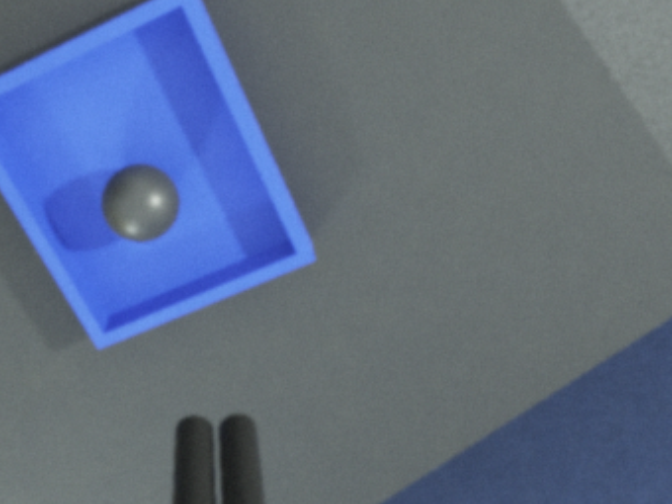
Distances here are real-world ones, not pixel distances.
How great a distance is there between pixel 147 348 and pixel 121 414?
2.07 inches

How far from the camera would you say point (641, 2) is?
3.611 ft

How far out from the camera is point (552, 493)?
75.4 cm

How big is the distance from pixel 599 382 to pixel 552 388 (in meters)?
0.345

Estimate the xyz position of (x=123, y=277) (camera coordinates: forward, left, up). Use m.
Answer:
(0.433, 0.126, -0.015)

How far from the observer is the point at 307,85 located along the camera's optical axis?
406mm

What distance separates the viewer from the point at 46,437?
0.475 meters

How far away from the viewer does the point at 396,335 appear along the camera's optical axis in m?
0.475

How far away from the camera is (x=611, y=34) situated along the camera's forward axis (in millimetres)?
1112

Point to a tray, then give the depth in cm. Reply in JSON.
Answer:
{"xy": [137, 121], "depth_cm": 39.8}

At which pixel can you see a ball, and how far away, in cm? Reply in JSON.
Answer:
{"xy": [141, 202], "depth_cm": 37.4}

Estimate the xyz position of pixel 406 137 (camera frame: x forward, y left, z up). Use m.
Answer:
(0.425, -0.037, 0.063)

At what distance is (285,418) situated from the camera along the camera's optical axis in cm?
49.0

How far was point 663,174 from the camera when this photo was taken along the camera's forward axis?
454mm
